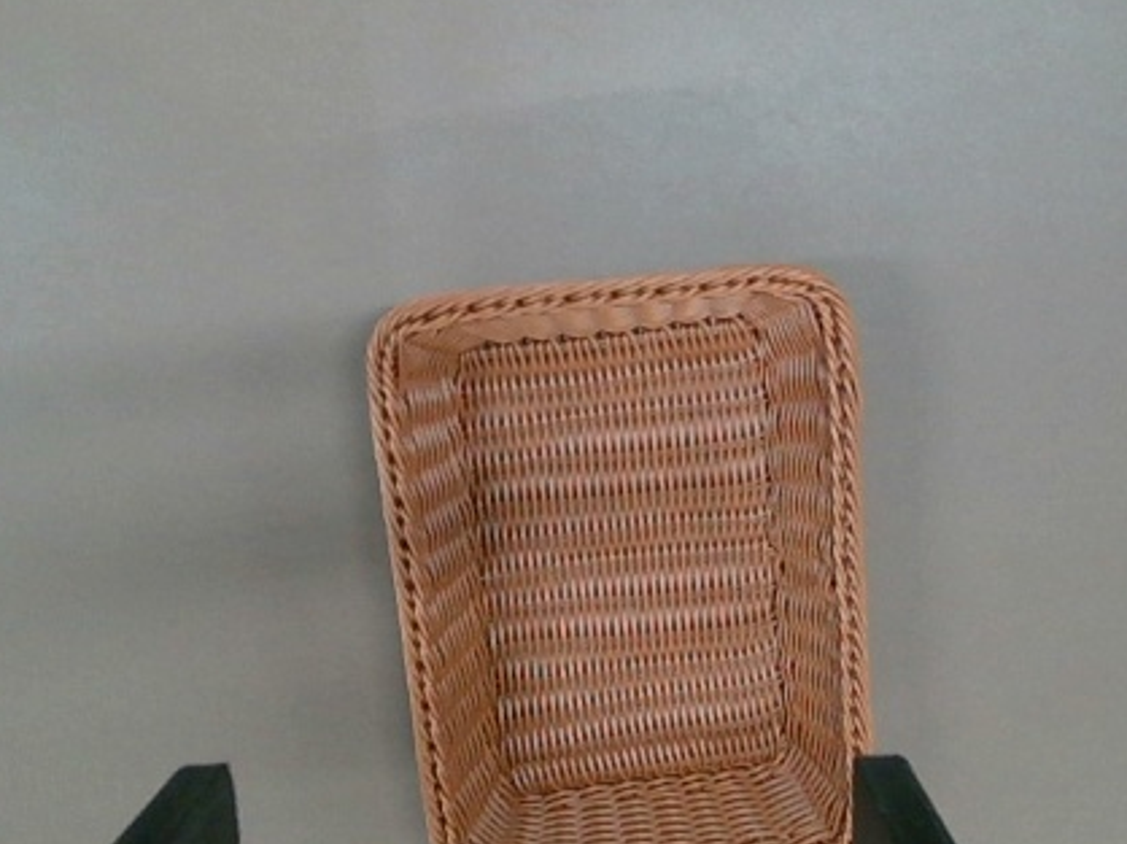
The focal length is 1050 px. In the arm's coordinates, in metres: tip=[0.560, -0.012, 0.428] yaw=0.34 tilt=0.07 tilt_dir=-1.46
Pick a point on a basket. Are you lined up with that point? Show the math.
Basket: pixel (618, 462)
Going straight down, the gripper lands at: (599, 371)
Gap right in the picture ≈ 0.010 m
Gap up in the picture ≈ -0.051 m
Picture right, in the arm's axes = (cos(yaw), sin(yaw)) = (cos(0.34), sin(0.34)) = (0.943, 0.333)
Picture up, in the arm's axes = (-sin(yaw), cos(yaw)) = (-0.333, 0.943)
Move = gap right × picture right + gap up × picture up = 0.010 × (0.943, 0.333) + (-0.051) × (-0.333, 0.943) = (0.026, -0.045) m
Goal = tip + move = (0.560, -0.012) + (0.026, -0.045) = (0.586, -0.057) m
Length of the move = √(0.026² + (-0.045)²) = 0.052 m
Lined up (within 0.02 m)? 0.052 ≥ 0.02, so no
